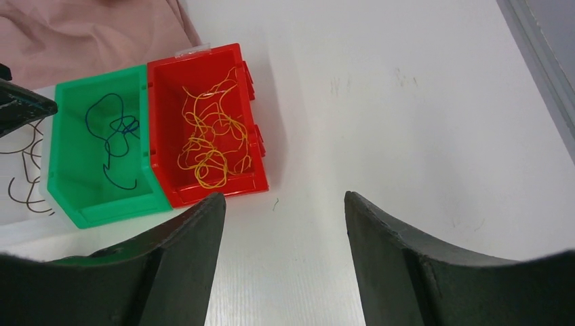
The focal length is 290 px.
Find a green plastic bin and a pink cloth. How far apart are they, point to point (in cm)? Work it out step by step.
Green plastic bin: pixel (128, 202), depth ≈ 34.6 cm
Pink cloth: pixel (70, 39), depth ≈ 46.2 cm
Difference in the image plane ≈ 28.9 cm
Depth difference = 46.2 - 34.6 = 11.6 cm
Total distance = √(difference in the image plane² + depth difference²) = √(28.9² + 11.6²) = 31.1 cm
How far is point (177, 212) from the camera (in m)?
0.378
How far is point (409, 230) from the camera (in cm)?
9.3
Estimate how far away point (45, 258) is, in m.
0.382
